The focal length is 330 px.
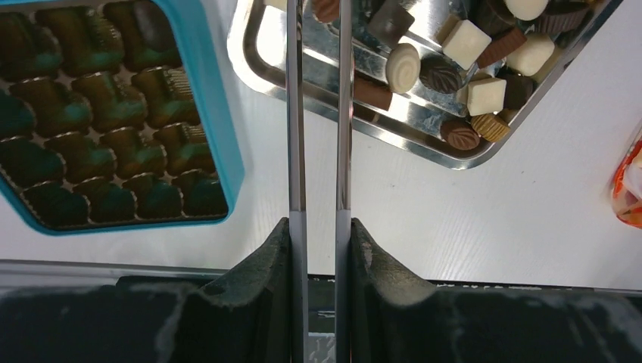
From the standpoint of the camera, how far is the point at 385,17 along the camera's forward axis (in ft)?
0.769

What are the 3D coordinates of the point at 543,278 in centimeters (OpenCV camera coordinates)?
(28.9, 12.8, 43.3)

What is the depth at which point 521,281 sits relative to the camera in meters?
0.436

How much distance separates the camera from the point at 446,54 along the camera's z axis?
251mm

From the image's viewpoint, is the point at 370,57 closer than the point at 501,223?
Yes

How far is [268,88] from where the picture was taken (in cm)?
27.0

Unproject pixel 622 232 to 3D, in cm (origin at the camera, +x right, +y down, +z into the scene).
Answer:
(35.4, 5.9, 38.7)

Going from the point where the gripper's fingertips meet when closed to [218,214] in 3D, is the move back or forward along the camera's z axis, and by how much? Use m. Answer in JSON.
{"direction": "forward", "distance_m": 0.138}

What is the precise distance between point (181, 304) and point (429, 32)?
27.4cm

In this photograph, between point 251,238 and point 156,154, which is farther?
point 251,238

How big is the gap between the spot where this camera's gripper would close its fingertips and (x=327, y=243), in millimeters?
243

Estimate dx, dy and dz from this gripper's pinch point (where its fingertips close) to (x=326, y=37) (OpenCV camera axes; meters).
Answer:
(0.002, -0.133, 0.108)

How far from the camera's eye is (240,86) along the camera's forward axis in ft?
0.913

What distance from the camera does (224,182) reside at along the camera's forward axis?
0.265 meters

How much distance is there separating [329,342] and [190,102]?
0.397 metres

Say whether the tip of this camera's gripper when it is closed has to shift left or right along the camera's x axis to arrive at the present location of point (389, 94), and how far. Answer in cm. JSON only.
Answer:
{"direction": "right", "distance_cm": 5.3}

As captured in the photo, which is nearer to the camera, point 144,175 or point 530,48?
point 530,48

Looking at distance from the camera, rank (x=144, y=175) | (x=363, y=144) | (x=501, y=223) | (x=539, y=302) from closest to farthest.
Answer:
(x=539, y=302) → (x=144, y=175) → (x=363, y=144) → (x=501, y=223)

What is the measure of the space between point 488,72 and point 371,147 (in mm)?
117

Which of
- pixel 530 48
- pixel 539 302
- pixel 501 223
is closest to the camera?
pixel 539 302

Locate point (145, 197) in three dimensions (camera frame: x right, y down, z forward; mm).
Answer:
(-162, 13, 291)

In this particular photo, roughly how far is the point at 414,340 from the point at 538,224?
0.404 m

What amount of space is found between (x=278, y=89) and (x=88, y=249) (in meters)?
0.309

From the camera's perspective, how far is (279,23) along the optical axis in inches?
9.88

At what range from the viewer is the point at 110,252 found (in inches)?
15.24

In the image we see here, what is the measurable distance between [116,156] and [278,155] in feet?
0.445

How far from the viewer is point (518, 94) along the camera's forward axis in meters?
0.268
